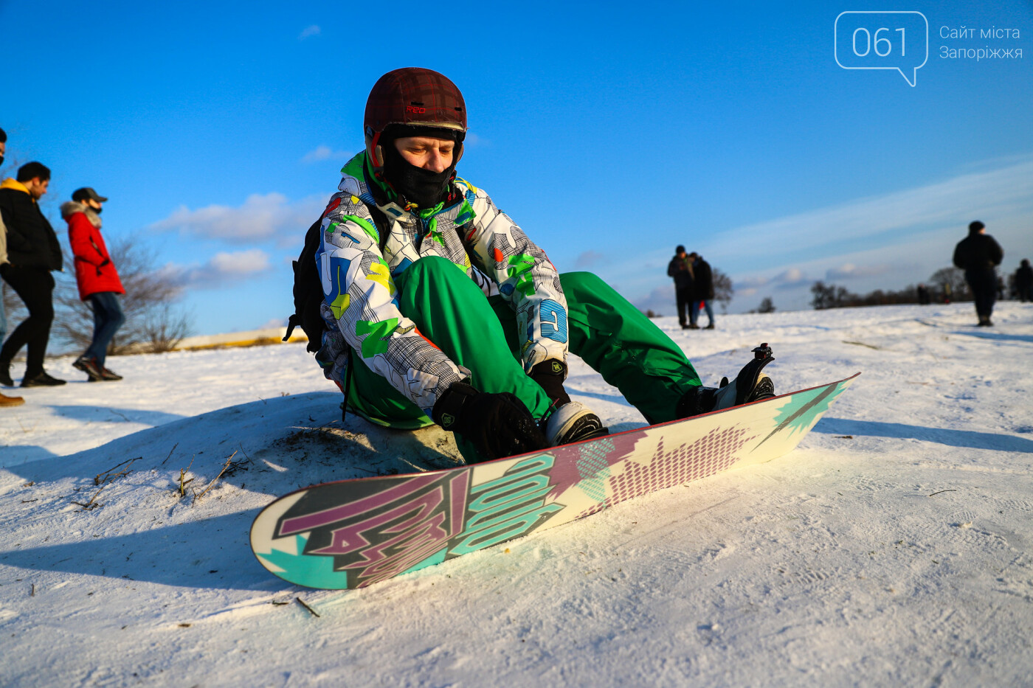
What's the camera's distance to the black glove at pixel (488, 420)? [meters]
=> 1.29 meters.
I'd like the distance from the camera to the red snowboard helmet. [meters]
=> 1.60 meters.
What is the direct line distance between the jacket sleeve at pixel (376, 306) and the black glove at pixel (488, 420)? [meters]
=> 0.38 meters.
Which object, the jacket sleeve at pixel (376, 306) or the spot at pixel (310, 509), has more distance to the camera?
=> The jacket sleeve at pixel (376, 306).
